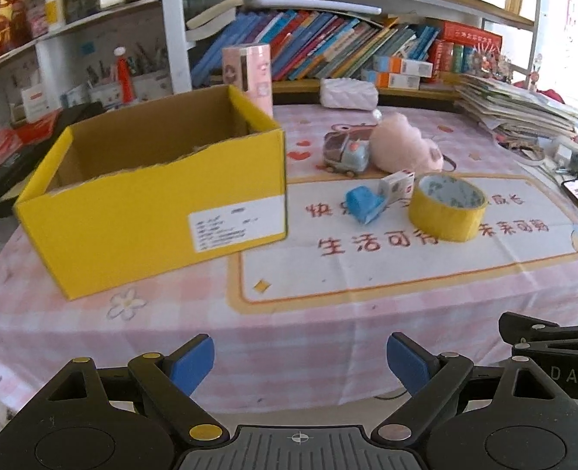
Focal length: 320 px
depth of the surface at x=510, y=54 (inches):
31.7
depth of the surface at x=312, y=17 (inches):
25.5
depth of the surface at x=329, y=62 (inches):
28.7
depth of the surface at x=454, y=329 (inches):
10.5
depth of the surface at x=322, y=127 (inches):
22.8
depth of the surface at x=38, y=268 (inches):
11.8
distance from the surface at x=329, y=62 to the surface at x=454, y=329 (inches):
27.6
